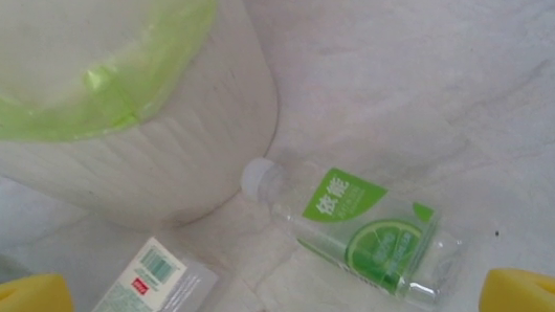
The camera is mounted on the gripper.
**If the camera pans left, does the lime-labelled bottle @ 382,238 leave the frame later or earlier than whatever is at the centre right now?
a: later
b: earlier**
b

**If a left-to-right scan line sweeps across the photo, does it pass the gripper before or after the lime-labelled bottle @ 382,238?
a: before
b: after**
a

